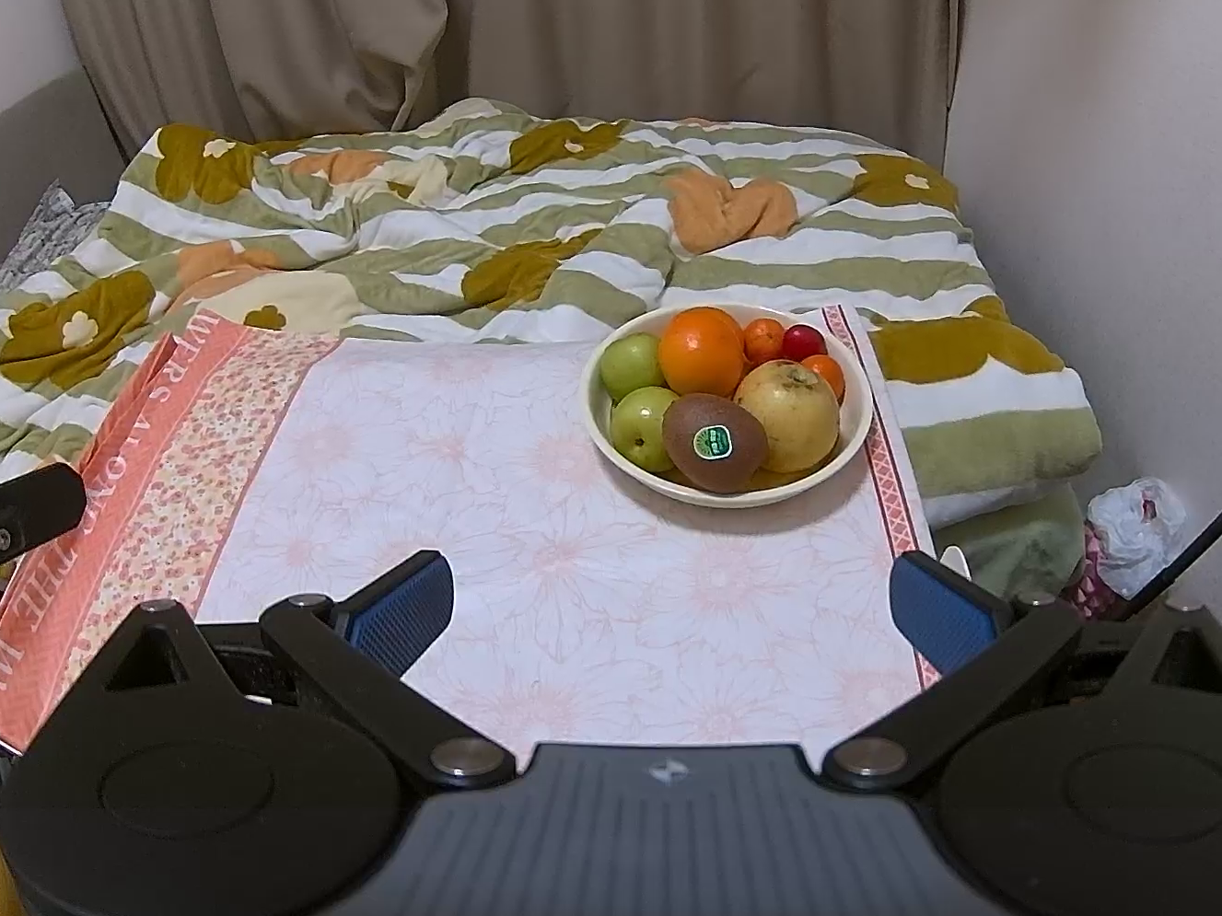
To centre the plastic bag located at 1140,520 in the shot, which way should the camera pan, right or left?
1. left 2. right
2. right
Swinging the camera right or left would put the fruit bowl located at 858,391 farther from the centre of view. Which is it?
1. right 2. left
2. left
